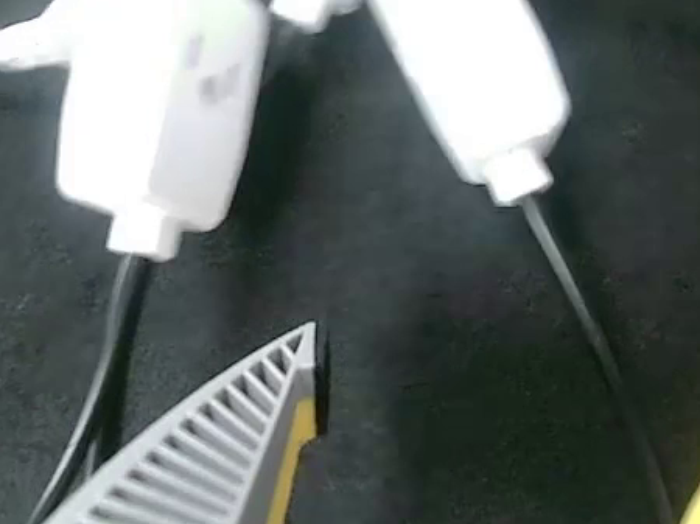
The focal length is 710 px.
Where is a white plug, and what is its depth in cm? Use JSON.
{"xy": [161, 33], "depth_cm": 12.3}
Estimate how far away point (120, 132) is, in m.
0.121
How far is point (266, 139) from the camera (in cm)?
15.5
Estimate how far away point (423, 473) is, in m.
0.140
